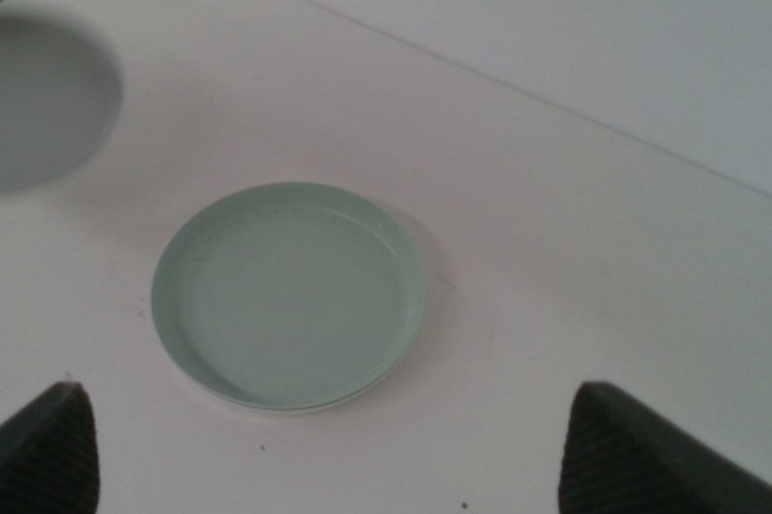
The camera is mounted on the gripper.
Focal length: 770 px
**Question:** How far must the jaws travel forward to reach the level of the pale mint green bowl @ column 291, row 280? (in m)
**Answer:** The pale mint green bowl: 0.402 m.

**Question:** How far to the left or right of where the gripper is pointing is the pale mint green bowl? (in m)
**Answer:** I'd say 0.007 m to the left.

